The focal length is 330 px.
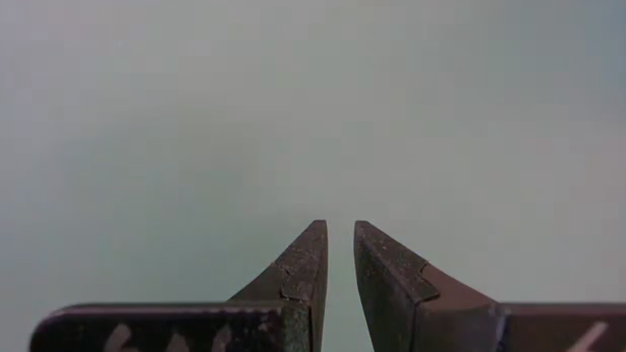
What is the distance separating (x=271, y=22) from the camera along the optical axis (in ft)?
0.486

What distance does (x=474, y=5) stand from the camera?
0.178 metres

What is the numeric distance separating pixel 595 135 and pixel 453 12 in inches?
4.45

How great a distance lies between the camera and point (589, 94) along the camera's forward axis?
194mm

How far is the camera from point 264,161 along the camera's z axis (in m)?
0.142

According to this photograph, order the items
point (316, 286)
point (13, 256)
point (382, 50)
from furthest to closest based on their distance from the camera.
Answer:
point (382, 50) → point (13, 256) → point (316, 286)

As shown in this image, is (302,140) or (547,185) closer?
(302,140)

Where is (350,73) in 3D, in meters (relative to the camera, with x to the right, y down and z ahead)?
(0.018, -0.048, 0.156)

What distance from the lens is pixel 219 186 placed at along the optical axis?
136 mm

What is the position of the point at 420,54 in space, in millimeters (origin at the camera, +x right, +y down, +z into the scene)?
(55, -62, 167)

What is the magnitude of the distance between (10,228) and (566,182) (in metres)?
0.260

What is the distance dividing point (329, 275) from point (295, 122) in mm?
69

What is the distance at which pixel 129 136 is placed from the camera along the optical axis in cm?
12.9

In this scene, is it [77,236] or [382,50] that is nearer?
[77,236]

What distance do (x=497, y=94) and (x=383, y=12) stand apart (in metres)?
0.076

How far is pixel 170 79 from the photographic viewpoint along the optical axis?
0.135 meters

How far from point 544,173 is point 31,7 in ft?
0.818

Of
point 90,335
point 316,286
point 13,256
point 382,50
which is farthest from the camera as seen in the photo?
point 382,50

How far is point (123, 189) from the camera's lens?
4.99 inches

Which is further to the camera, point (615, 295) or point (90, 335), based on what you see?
point (615, 295)

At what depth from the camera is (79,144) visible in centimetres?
12.4

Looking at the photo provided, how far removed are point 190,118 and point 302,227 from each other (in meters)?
0.066

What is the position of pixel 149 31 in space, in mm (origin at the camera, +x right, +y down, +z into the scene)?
(-67, -60, 134)
